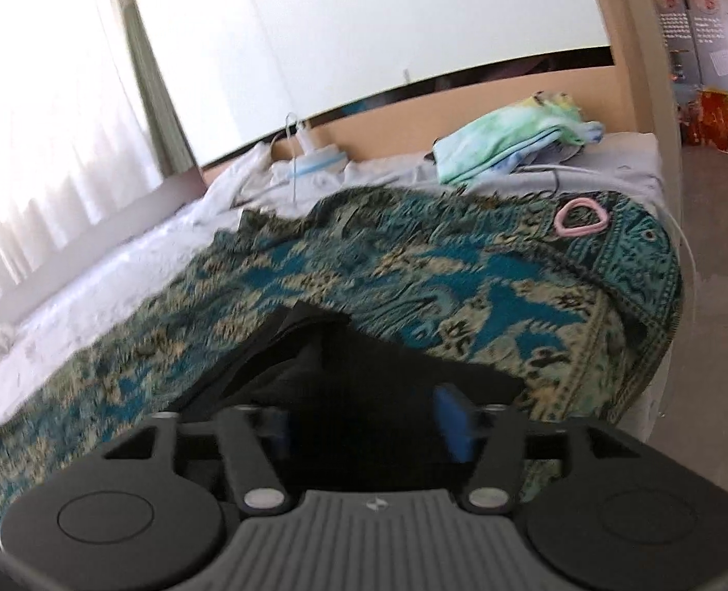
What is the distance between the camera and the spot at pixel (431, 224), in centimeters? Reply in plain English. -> Approximately 36.1 cm.
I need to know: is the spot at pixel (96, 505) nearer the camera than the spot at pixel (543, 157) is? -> yes
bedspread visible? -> yes
